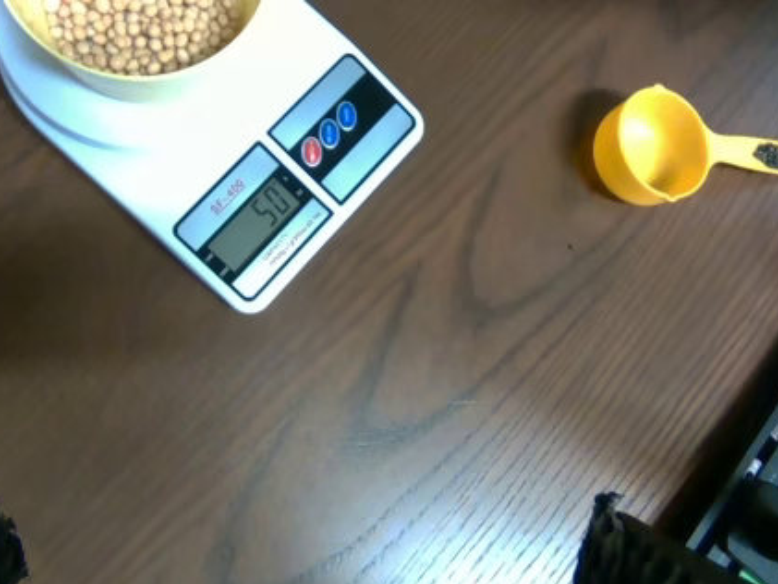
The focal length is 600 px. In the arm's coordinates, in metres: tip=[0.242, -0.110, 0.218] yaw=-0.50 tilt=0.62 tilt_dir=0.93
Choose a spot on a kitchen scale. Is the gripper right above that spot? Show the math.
Kitchen scale: pixel (244, 165)
Where the gripper would land: (259, 465)
Offset right in the picture ≈ -0.012 m
Offset up in the picture ≈ 0.155 m
Picture right, in the arm's axes = (cos(yaw), sin(yaw)) = (cos(-0.50), sin(-0.50)) = (0.878, -0.479)
Picture up, in the arm's axes = (-sin(yaw), cos(yaw)) = (0.479, 0.878)
Move = offset right × picture right + offset up × picture up = -0.012 × (0.878, -0.479) + 0.155 × (0.479, 0.878) = (0.064, 0.142) m
New position = tip + move = (0.242, -0.110) + (0.064, 0.142) = (0.306, 0.032) m
Distance to move = √(0.064² + 0.142²) = 0.156 m
Lined up (within 0.02 m)? 0.156 ≥ 0.02, so no
